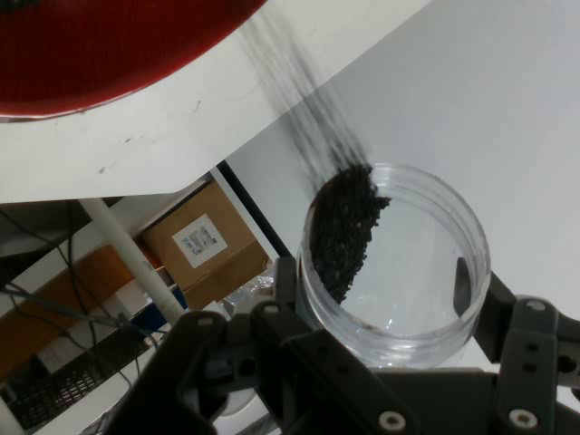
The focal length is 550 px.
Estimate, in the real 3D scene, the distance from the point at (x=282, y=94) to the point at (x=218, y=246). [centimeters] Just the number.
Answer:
70.3
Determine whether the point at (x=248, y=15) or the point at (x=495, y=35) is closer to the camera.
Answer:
point at (x=248, y=15)
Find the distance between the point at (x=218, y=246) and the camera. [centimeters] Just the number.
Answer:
128.8
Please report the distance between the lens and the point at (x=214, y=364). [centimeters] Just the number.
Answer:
13.9
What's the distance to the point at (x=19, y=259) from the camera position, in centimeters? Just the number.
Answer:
166.2
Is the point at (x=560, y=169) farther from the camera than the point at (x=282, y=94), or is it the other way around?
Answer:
point at (x=560, y=169)
